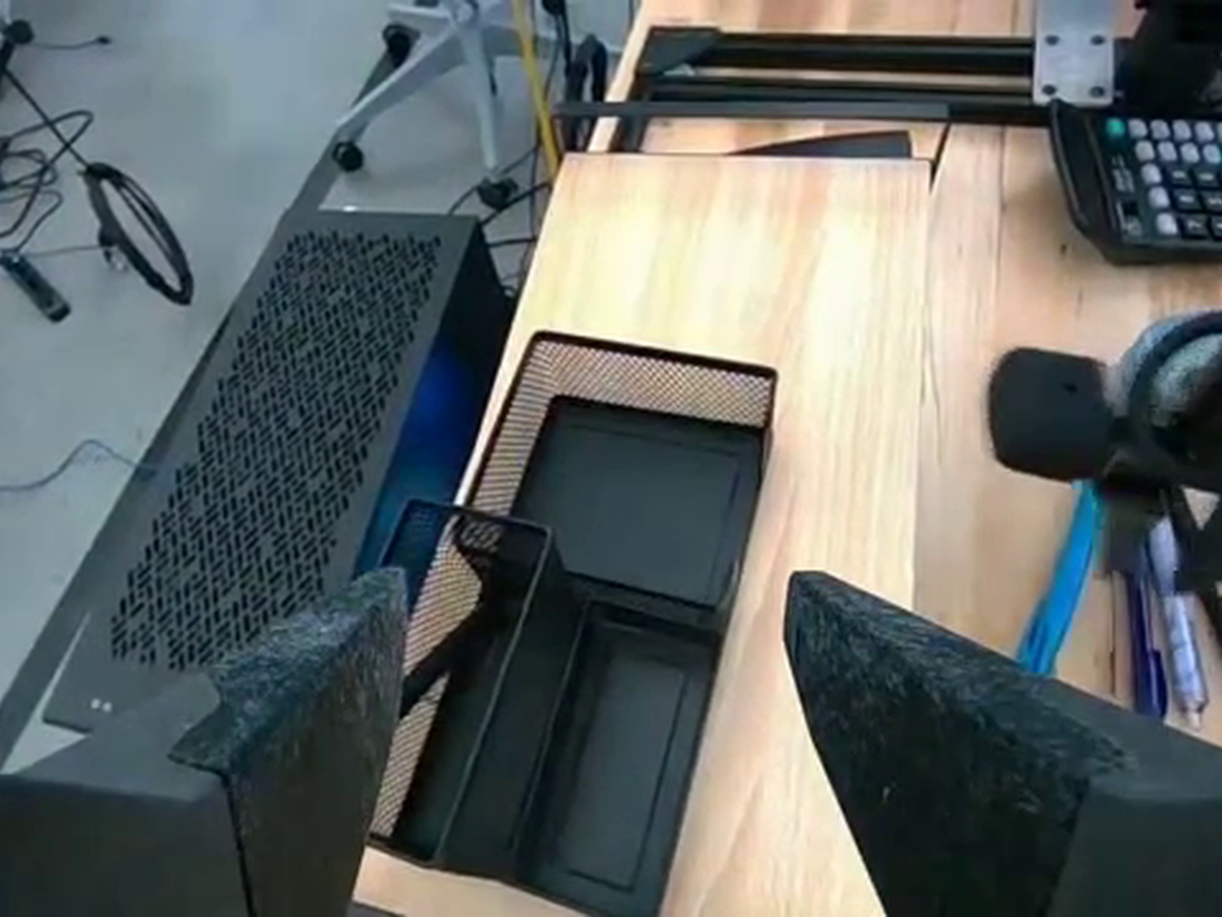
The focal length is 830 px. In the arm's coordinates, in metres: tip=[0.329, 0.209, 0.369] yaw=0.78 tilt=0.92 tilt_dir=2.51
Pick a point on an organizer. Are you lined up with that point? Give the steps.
Organizer: at (581, 485)
Where the gripper would land if lowered straight down: (681, 839)
Gap right in the picture ≈ -0.030 m
Gap up in the picture ≈ 0.146 m
Picture right, in the arm's axes = (cos(yaw), sin(yaw)) = (cos(0.78), sin(0.78)) = (0.711, 0.703)
Picture up, in the arm's axes = (-sin(yaw), cos(yaw)) = (-0.703, 0.711)
Move = gap right × picture right + gap up × picture up = -0.030 × (0.711, 0.703) + 0.146 × (-0.703, 0.711) = (-0.124, 0.083) m
New position = tip + move = (0.329, 0.209) + (-0.124, 0.083) = (0.205, 0.292) m
Length of the move = √((-0.124)² + 0.083²) = 0.149 m
Lined up (within 0.02 m)? 0.149 ≥ 0.02, so no
